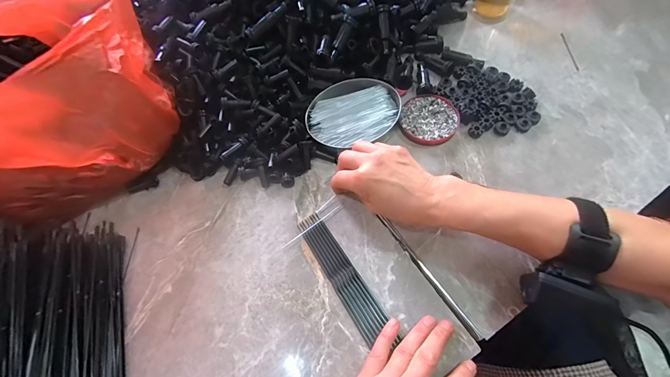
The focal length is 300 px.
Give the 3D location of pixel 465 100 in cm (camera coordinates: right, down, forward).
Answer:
(18.8, -12.6, 43.0)

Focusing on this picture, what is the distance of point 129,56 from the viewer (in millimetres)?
360

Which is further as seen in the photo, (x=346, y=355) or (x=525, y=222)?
(x=346, y=355)

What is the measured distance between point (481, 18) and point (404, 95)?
21.7 centimetres

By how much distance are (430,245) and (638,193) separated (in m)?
0.26

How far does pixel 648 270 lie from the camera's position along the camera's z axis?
241mm

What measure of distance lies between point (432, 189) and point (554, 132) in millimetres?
234

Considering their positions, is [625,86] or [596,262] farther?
[625,86]

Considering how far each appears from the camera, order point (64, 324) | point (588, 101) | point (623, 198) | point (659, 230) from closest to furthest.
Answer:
point (659, 230), point (64, 324), point (623, 198), point (588, 101)

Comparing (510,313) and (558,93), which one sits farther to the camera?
(558,93)

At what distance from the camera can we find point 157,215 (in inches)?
15.50

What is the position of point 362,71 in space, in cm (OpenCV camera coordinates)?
(4.1, -17.3, 44.6)

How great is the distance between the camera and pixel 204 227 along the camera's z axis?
0.38 meters

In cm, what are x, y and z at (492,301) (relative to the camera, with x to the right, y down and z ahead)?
(16.9, 12.2, 32.0)

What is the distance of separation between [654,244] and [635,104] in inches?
11.43

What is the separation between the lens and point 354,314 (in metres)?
0.32

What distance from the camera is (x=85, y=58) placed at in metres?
0.30

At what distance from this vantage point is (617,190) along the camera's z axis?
36.4 cm

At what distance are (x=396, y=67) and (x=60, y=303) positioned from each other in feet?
1.67

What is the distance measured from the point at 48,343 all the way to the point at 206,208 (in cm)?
19.8

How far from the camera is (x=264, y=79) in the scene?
42.5 centimetres

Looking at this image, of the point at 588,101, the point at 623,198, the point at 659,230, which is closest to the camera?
the point at 659,230

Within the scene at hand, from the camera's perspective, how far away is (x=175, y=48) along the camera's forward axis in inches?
16.81
